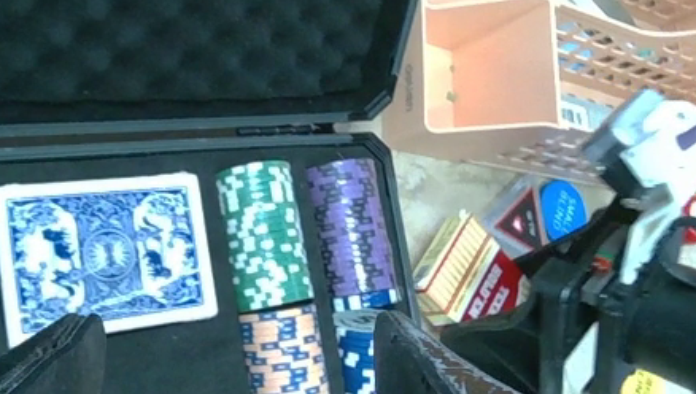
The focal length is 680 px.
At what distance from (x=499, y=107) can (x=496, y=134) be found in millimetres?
40

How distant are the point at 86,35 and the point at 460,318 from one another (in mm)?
273

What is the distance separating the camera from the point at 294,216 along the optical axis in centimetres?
32.5

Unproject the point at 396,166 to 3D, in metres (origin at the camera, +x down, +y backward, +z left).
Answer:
(-0.020, -0.456, -0.030)

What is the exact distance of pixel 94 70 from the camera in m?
0.29

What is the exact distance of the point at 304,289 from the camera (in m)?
0.32

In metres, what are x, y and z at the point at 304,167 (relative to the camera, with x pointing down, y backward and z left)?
(-0.015, -0.351, 0.023)

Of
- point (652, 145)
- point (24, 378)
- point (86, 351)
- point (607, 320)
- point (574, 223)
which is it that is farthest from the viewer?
point (574, 223)

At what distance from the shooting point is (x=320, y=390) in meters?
0.31

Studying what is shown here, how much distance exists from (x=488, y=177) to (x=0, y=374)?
1.424 ft

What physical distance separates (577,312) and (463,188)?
0.17 m

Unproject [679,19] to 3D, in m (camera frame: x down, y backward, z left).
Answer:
(-0.153, -0.626, -0.284)

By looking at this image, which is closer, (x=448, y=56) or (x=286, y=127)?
(x=286, y=127)

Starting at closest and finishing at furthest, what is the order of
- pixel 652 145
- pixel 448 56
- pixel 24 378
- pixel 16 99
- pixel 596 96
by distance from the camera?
pixel 24 378 → pixel 16 99 → pixel 652 145 → pixel 448 56 → pixel 596 96

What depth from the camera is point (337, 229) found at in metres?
0.34

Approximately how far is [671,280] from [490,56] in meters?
0.20

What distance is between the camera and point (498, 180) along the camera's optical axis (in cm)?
50.7

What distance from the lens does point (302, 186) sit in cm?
34.7

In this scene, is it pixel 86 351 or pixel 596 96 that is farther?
pixel 596 96

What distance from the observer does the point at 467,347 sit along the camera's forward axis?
0.41 metres

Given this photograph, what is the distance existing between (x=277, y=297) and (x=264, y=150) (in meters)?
0.08

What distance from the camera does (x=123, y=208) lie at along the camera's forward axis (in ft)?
0.94

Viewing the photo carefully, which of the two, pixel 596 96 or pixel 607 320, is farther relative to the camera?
pixel 596 96
